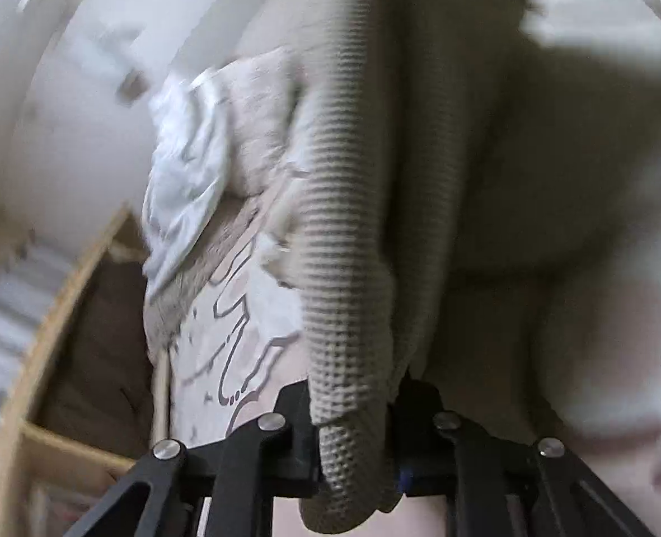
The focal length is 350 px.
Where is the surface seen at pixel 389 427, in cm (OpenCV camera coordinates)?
(1.4, 3.9, 7.7)

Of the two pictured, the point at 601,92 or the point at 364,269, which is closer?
the point at 364,269

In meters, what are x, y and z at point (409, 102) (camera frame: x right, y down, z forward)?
(0.018, -0.040, 0.073)

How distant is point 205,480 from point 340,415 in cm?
3.5

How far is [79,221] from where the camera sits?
1119 mm

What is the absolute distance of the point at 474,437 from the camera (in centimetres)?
6.8

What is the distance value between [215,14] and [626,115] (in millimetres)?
1305

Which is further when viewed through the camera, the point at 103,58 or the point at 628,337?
the point at 103,58

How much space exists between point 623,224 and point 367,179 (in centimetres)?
14.7

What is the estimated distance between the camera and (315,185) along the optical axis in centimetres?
6.5

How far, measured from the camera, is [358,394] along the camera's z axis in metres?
0.067

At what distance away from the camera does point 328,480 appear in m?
0.067

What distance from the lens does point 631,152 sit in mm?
124

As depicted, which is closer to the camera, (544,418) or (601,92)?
(544,418)

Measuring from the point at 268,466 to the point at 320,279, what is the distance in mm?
43

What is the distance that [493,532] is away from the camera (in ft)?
0.133

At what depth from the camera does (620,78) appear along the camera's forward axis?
0.133 m

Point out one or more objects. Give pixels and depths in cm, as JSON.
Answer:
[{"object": "beige sweater", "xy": [352, 242], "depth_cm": 6.5}]
